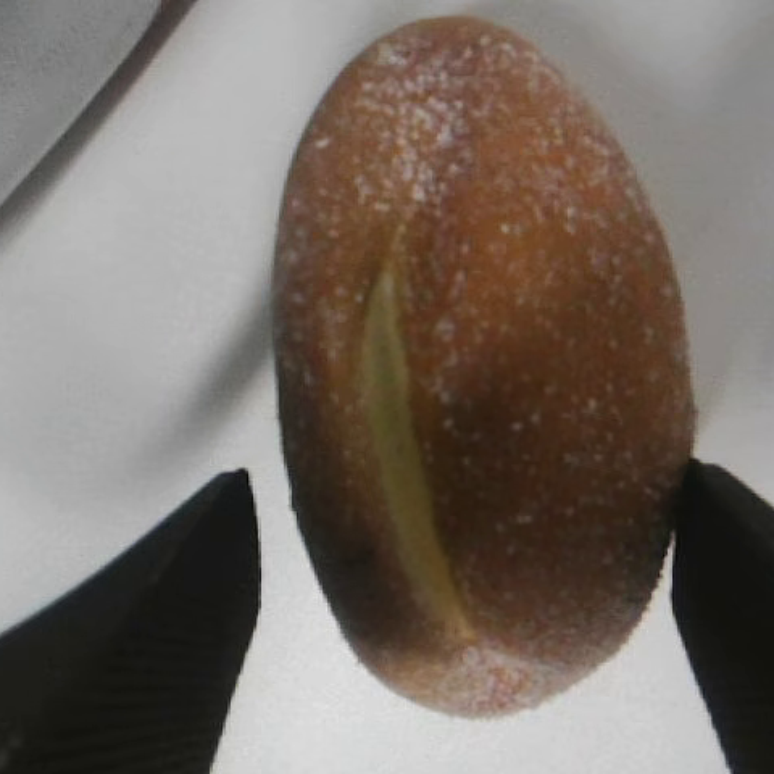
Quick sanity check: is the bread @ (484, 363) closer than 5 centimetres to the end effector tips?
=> Yes.
